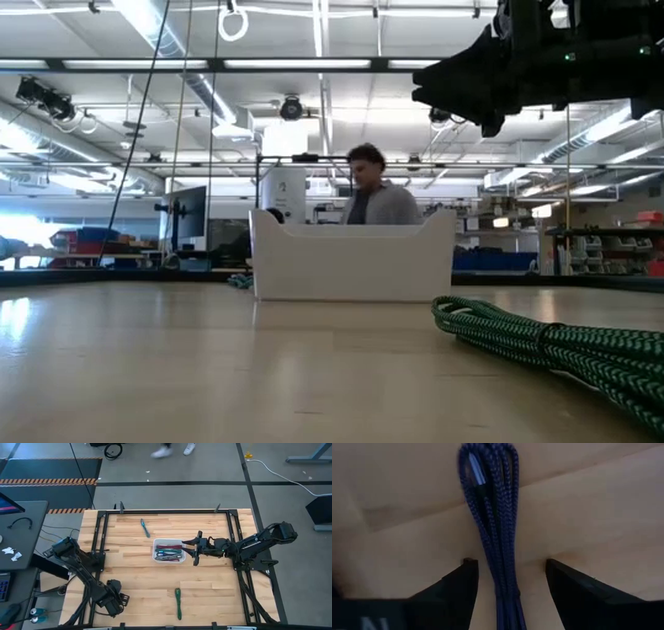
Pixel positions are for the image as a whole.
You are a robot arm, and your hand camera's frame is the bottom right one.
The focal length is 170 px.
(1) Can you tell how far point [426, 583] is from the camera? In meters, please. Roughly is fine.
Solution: The camera is 0.12 meters from point [426, 583].
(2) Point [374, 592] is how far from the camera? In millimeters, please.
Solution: That's 123 millimeters.
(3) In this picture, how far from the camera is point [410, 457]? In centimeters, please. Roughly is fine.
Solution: 10 centimeters from the camera.
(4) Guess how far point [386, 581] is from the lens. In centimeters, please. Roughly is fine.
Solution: Somewhere near 12 centimeters.
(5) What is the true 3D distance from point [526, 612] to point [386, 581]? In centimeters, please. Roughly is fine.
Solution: approx 11 centimeters
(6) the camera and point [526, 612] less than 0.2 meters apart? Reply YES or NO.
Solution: YES
